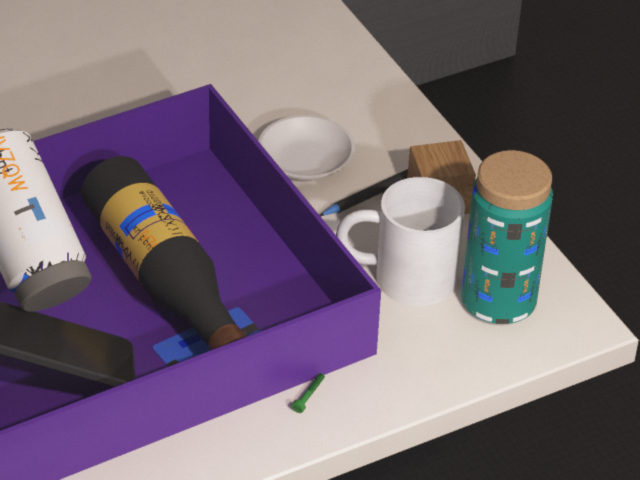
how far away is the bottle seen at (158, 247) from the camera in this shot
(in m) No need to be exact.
1.6 meters

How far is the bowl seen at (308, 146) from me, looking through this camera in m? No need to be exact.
1.8 meters

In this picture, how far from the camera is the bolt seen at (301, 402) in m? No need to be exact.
1.6 meters

